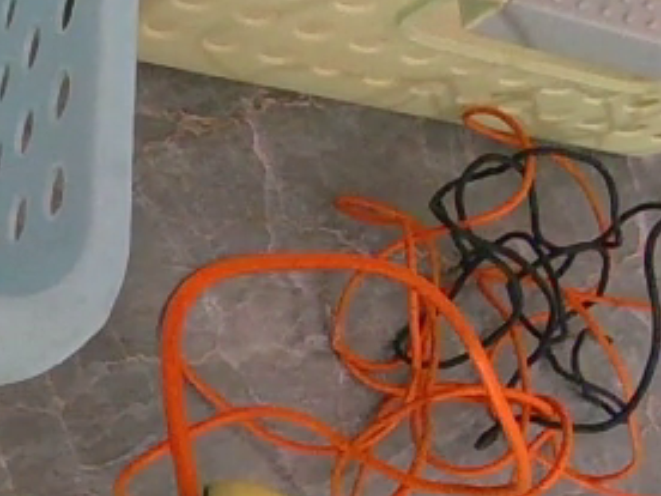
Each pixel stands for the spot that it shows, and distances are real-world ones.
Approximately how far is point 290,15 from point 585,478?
0.148 metres

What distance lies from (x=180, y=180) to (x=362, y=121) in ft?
0.195

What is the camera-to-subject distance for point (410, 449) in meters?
0.239

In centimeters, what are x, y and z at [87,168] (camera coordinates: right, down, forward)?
(-3.1, -1.0, 11.8)

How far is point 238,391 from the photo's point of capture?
0.710 feet

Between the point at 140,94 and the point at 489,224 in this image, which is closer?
the point at 140,94

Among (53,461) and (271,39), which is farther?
(271,39)

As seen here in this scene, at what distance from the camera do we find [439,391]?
240 mm

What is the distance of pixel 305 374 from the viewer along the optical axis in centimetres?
22.8

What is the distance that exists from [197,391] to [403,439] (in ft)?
0.186

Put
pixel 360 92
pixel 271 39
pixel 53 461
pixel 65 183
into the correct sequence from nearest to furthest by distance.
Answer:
pixel 65 183 → pixel 53 461 → pixel 271 39 → pixel 360 92

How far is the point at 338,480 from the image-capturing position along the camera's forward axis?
8.89 inches

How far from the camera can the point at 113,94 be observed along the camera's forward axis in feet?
0.396

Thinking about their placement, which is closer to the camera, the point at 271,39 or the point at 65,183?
the point at 65,183

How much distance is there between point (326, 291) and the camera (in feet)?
0.777

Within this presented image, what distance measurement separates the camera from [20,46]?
0.498 feet

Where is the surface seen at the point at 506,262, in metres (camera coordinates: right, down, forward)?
(0.046, 0.003, 0.263)

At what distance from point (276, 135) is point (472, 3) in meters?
0.076

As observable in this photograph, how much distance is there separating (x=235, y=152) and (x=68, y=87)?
10.2cm

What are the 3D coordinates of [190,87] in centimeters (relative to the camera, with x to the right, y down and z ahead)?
(-3.5, -3.9, 22.8)

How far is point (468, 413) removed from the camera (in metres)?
0.252

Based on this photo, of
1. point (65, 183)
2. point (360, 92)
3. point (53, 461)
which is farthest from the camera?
point (360, 92)

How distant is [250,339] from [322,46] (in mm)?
69
